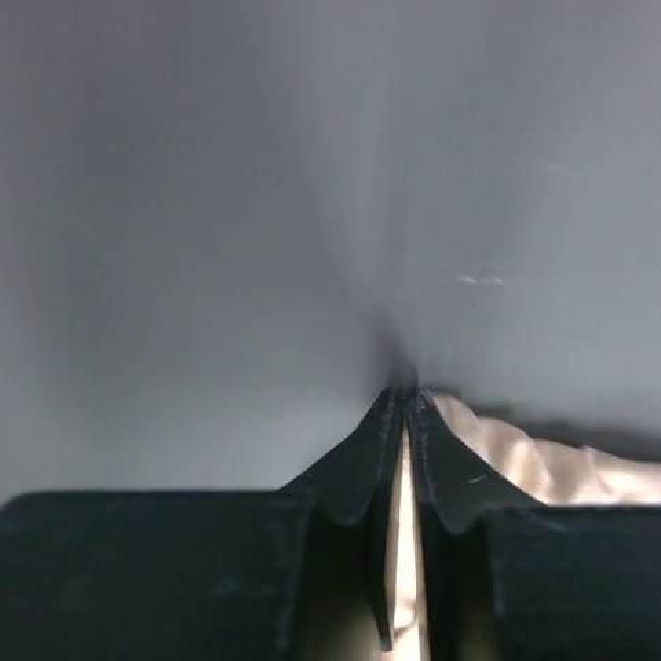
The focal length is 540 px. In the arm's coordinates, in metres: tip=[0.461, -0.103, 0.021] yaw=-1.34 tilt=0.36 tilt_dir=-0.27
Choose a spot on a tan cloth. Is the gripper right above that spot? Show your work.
Tan cloth: at (557, 474)
Spot straight below the gripper: (401, 391)
Offset right in the picture: about 0.048 m
Offset up in the picture: about -0.033 m
Picture right, in the arm's axes = (cos(yaw), sin(yaw)) = (cos(-1.34), sin(-1.34)) = (0.229, -0.973)
Picture up, in the arm's axes = (-sin(yaw), cos(yaw)) = (0.973, 0.229)
Move = offset right * picture right + offset up * picture up = 0.048 * (0.229, -0.973) + (-0.033) * (0.973, 0.229) = (-0.021, -0.054) m
Target = tip + move = (0.461, -0.103) + (-0.021, -0.054) = (0.440, -0.157) m
Length of the move = sqrt((-0.021)^2 + (-0.054)^2) = 0.058 m
Lined up (within 0.02 m)? 0.058 >= 0.02, so no
